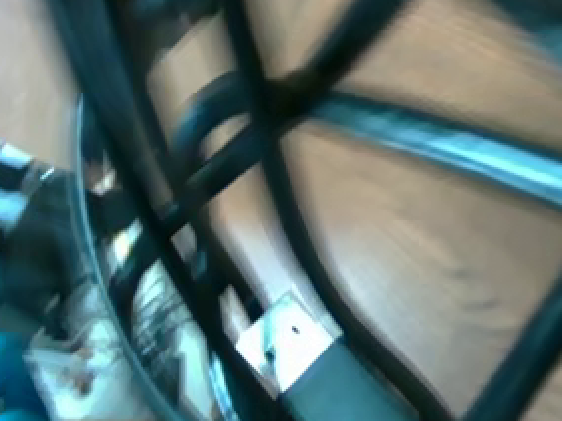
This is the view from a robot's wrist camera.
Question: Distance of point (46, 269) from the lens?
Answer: Roughly 3.578 m from the viewpoint.

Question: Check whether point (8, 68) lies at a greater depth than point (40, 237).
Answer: No.

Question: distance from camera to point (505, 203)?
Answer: The depth is 0.431 m.

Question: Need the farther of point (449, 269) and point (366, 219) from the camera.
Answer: Point (366, 219), it's more distant.

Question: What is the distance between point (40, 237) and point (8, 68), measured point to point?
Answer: Roughly 3.095 m in a straight line.

